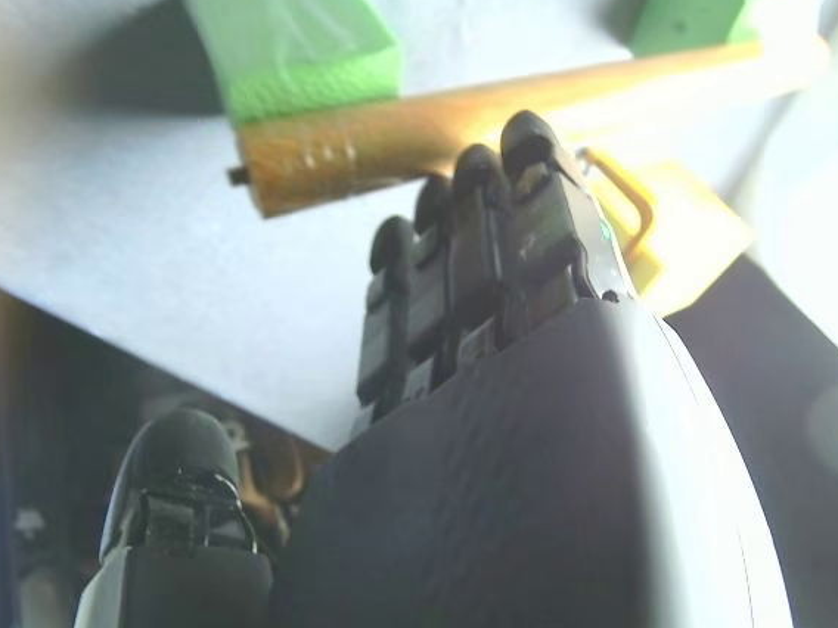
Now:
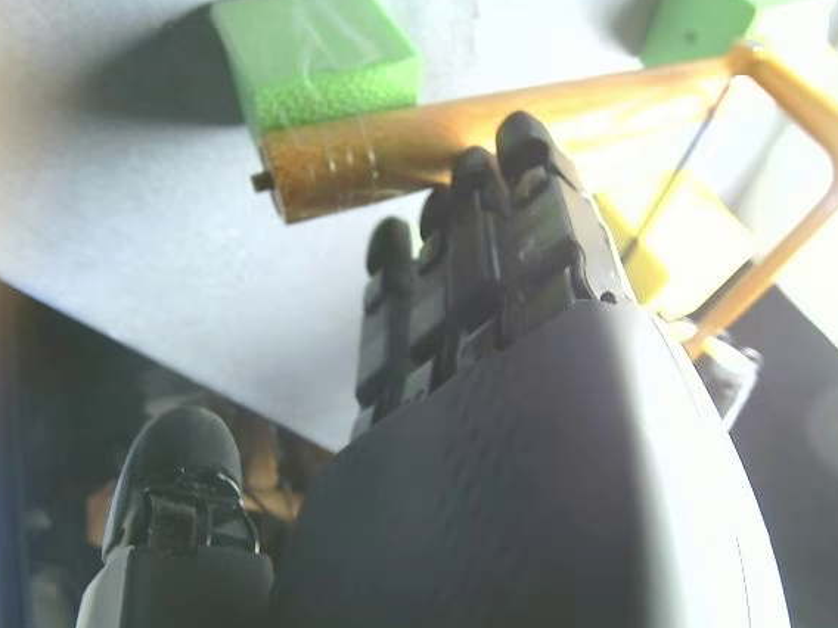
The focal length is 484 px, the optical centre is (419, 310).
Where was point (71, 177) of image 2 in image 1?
[46, 170]
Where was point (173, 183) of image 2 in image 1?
[152, 176]
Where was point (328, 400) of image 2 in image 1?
[318, 397]
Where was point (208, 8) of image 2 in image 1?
out of view
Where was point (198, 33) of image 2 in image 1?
[173, 20]
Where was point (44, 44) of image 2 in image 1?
[14, 32]
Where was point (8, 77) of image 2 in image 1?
out of view
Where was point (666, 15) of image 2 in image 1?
[655, 5]
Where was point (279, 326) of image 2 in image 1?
[266, 322]
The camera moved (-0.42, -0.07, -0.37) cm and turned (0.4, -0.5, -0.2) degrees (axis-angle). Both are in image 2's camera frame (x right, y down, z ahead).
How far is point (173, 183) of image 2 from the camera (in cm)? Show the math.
In image 1: (152, 176)
Lens distortion: small
Corrected for the turn = (152, 176) rotated by (-0.4, 0.5, 0.2) degrees = (158, 179)
Shift in x = 158 - 173 = -15 px
Pixels from centre = 158 - 419 = -261 px
Depth = (focal length · move right - pixels from centre · move ahead) / shift = (484 · (-0.42) - (-261) · (-0.37)) / (-15) = (-203.28 - 96.57) / (-15) = -299.85 / (-15) = 20.0 cm
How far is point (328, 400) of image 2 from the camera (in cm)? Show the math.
In image 1: (318, 397)
Lens distortion: small
Corrected for the turn = (318, 397) rotated by (-0.4, 0.5, 0.2) degrees = (322, 400)
Shift in x = 322 - 328 = -6 px, too small to triangulate
Estimated depth ≈ 41.6 cm
